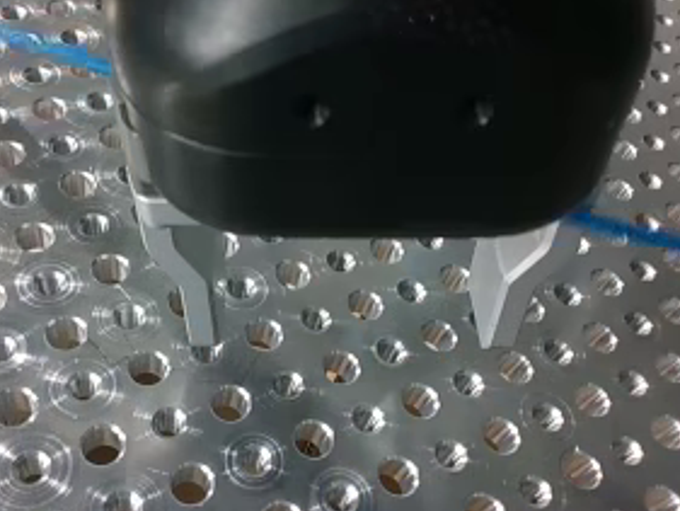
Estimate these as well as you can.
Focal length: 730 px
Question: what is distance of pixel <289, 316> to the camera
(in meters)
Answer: around 0.18 m

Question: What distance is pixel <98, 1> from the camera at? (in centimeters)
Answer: around 24 cm

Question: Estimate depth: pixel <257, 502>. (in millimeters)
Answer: around 149 mm

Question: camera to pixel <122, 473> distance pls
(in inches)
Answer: around 6 in

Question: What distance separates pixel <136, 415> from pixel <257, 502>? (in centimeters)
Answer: around 3 cm

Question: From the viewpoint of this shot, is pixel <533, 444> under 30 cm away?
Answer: yes

